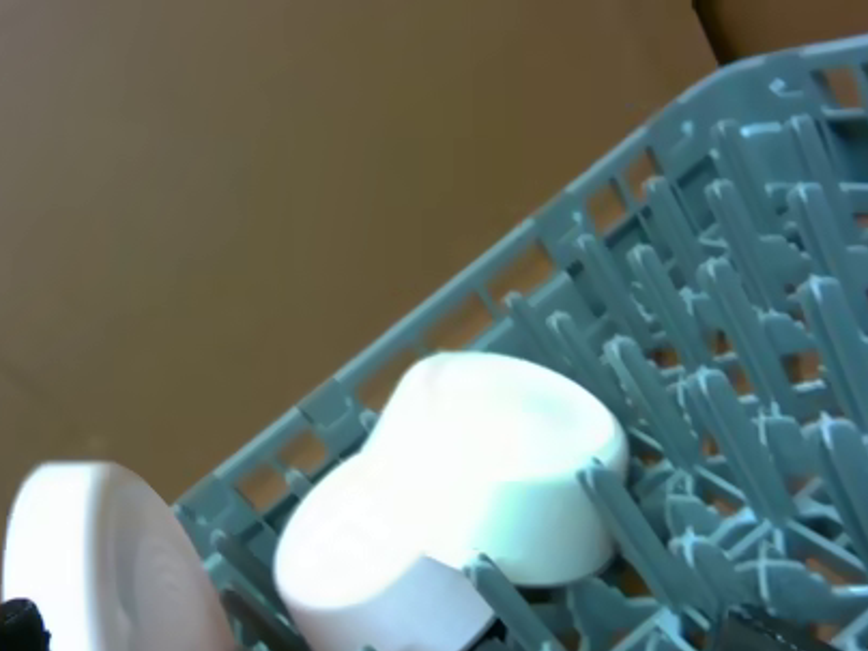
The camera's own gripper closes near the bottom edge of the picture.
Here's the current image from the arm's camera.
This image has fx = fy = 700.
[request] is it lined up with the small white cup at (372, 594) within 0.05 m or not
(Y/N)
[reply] N
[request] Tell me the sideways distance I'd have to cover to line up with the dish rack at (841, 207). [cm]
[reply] right 24.7 cm
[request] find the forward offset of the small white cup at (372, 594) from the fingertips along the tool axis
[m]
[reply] approx. 0.142 m
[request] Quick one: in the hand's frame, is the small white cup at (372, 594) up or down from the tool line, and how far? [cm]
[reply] down 11.7 cm
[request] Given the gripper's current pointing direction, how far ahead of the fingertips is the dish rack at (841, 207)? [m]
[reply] approx. 0.308 m
